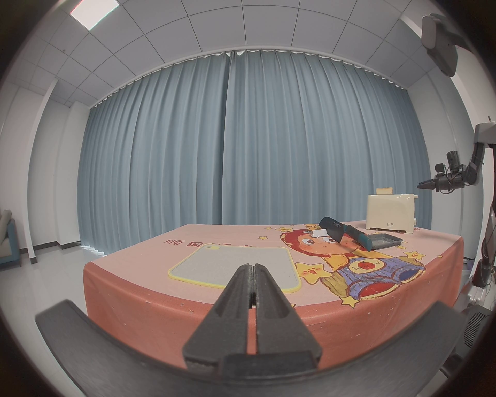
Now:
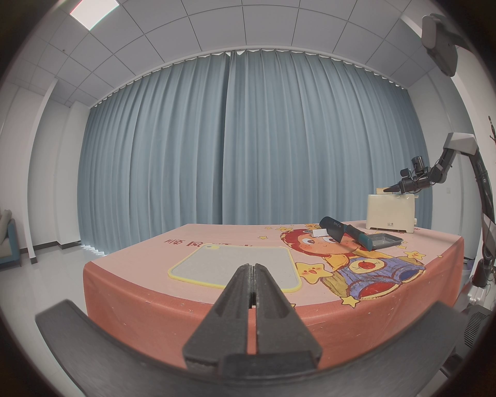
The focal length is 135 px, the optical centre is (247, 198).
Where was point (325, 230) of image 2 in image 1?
[324, 230]
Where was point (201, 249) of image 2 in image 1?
[201, 249]
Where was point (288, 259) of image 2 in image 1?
[287, 259]
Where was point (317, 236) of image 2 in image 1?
[317, 236]
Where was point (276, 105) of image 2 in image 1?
[276, 106]
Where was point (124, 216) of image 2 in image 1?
[124, 216]
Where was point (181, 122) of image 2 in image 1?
[181, 123]
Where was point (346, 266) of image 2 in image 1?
[345, 266]
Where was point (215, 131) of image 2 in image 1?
[215, 132]
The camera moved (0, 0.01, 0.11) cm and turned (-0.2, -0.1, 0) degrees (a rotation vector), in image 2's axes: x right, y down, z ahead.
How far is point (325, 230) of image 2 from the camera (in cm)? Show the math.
Match in image 1: (324, 230)
Lens distortion: too large to triangulate
Depth by eye: about 45.2 cm
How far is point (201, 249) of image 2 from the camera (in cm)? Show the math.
Match in image 1: (201, 249)
Lens distortion: small
Without the rotation = (201, 249) rotated by (0.2, 0.1, 0) degrees = (201, 248)
Parallax in y = 248 - 249 = -1 px, too small to triangulate
Depth by eye: about 35.6 cm
